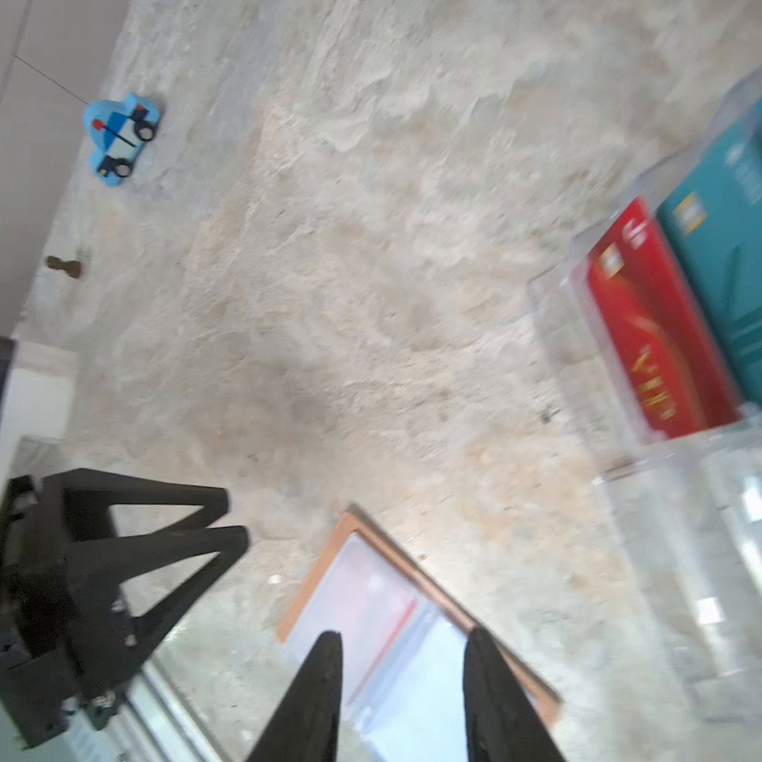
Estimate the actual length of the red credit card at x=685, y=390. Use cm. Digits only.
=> 8.5
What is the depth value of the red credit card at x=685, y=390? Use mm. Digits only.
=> 166
